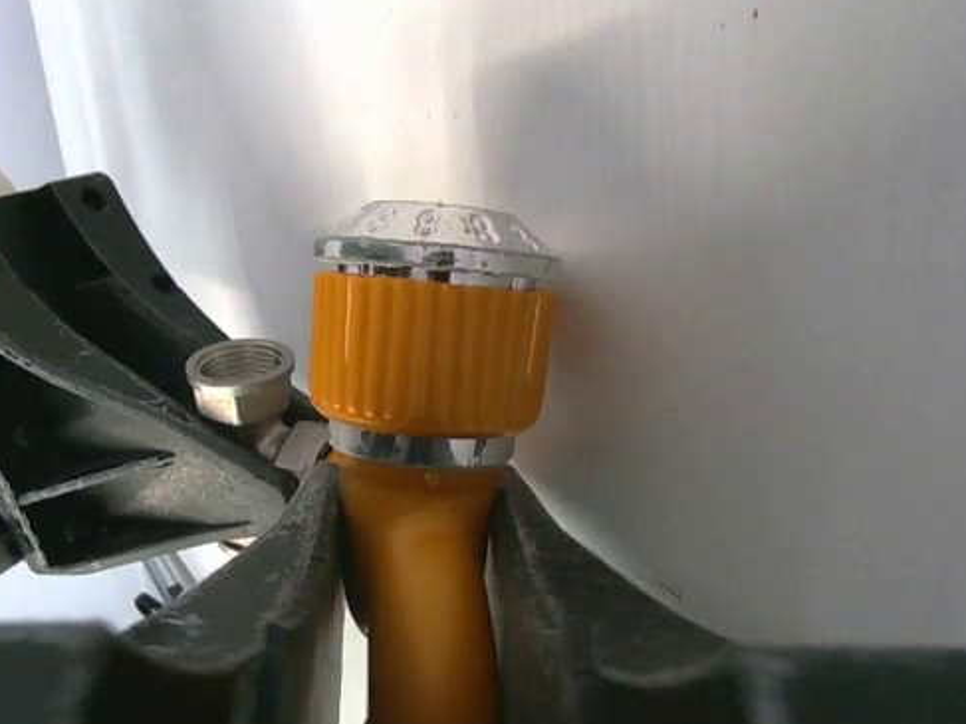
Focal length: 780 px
How far from the camera would you say the grey fitting at (241, 377) is?
Answer: 188 mm
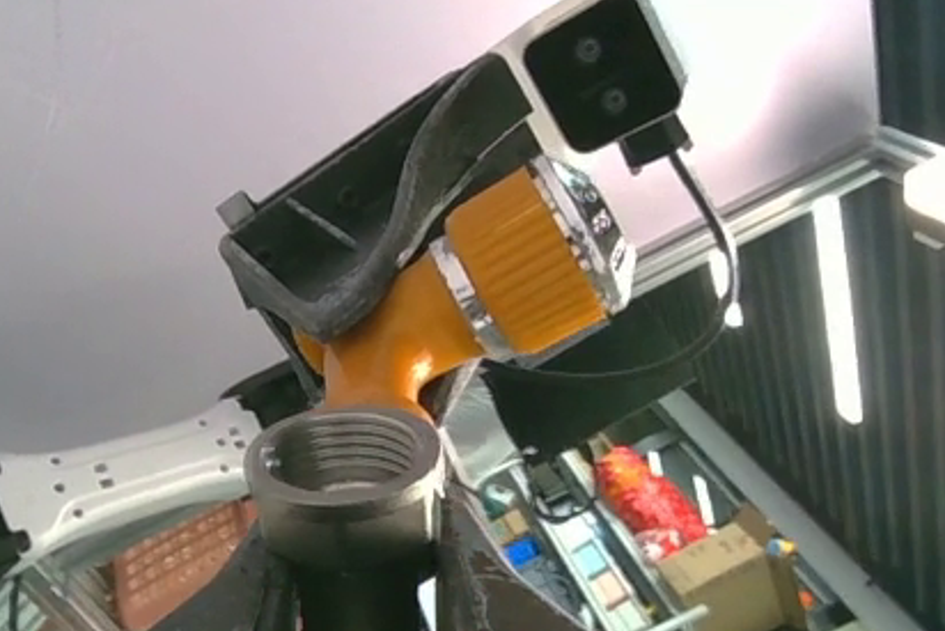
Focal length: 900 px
How far from the camera would you say the grey hex-ended fitting is?
Answer: 129 mm
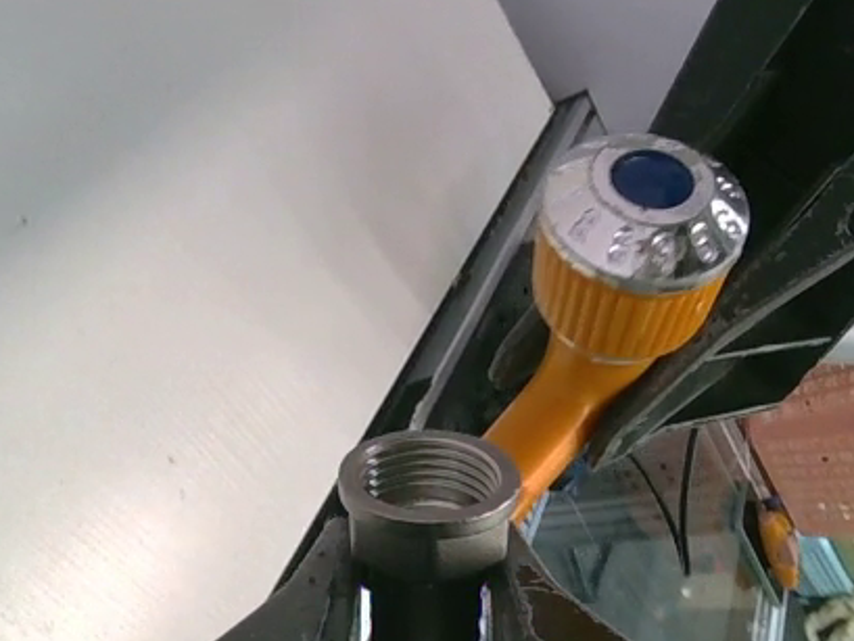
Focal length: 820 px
How far from the camera would you say the grey fitting at (429, 520) is?
Answer: 107 mm
